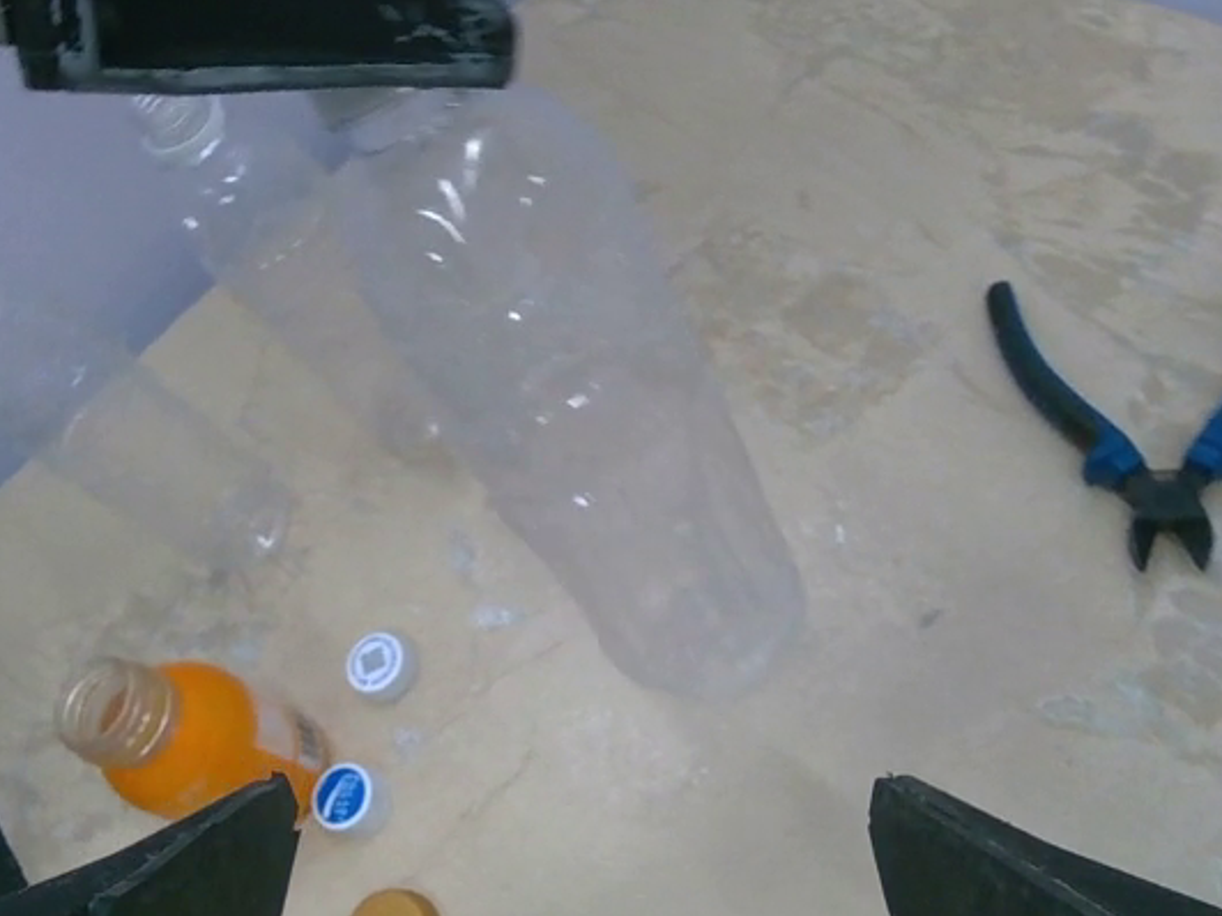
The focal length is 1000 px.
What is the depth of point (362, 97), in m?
0.18
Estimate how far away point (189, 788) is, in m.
0.39
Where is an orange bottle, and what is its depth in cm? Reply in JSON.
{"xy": [169, 721], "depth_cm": 37.6}
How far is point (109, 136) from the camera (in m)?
0.57
